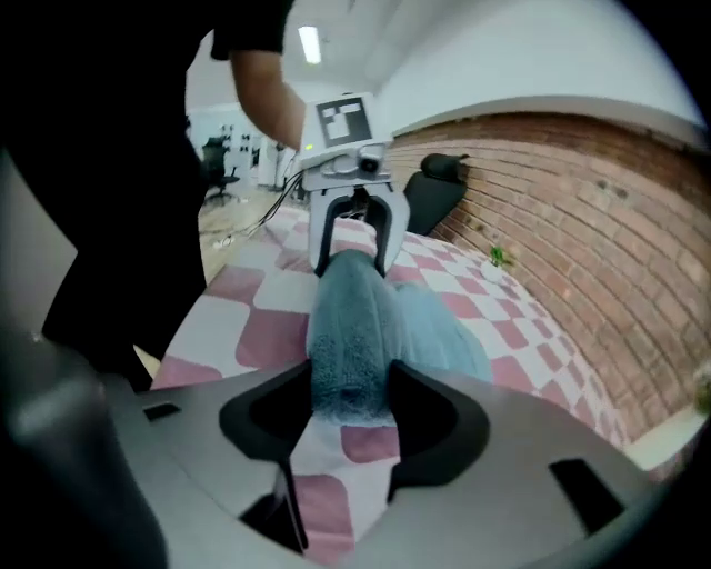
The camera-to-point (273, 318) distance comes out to 15.8 centimetres.
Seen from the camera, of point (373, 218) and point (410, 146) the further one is point (410, 146).
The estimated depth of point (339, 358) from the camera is 9.1 centimetres.
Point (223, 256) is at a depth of 135.2 centimetres.
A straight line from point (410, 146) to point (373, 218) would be 183.5 centimetres long.
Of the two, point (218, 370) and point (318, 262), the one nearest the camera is point (218, 370).
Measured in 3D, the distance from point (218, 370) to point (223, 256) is 173.6 centimetres.
